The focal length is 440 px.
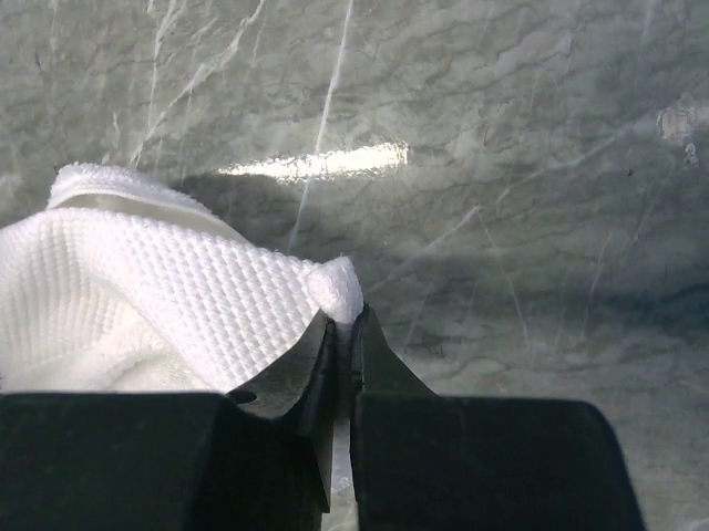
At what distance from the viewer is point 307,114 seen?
21.6cm

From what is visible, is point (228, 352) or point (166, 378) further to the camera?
point (166, 378)

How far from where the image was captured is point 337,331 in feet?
0.39

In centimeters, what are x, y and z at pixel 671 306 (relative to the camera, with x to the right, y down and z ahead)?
(12.9, 1.8, 18.0)

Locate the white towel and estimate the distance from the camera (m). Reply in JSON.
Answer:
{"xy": [166, 299], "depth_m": 0.173}

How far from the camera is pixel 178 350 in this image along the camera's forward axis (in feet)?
0.56

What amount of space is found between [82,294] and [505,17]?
0.23 meters

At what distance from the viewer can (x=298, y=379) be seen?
8.4 cm

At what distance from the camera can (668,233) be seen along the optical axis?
0.578 ft

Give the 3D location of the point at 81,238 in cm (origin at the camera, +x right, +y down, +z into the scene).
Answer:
(-12.5, -1.1, 19.2)

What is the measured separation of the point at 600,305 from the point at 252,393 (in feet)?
0.55

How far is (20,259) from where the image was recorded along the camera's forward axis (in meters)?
0.20

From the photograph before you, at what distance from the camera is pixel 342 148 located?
21.3 cm

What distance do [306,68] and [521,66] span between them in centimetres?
10.0

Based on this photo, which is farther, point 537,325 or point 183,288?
point 537,325

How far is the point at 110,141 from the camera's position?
0.839ft

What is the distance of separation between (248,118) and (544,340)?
18.2 centimetres

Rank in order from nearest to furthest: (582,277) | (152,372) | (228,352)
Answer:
(228,352) → (582,277) → (152,372)
